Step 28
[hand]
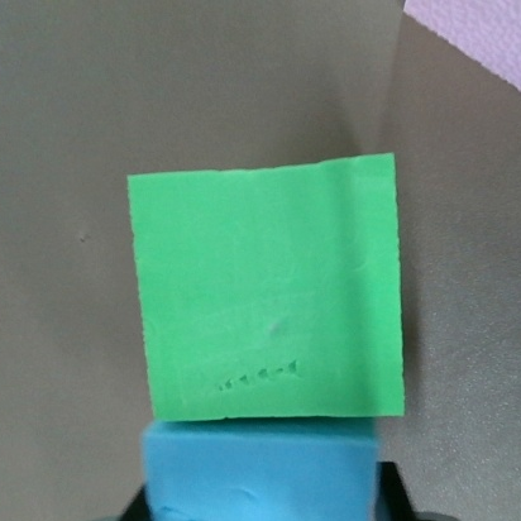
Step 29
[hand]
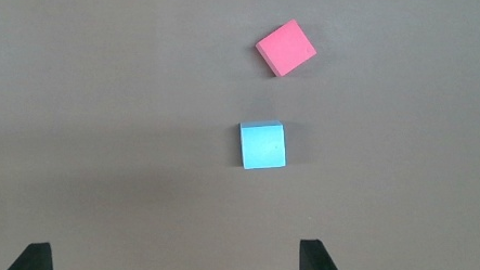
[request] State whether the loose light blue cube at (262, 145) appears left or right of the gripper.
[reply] right
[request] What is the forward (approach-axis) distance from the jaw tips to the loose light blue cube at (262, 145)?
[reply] 16.9 in
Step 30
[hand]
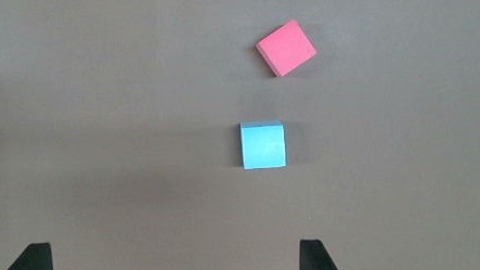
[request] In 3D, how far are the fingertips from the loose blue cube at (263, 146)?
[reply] 17.5 in
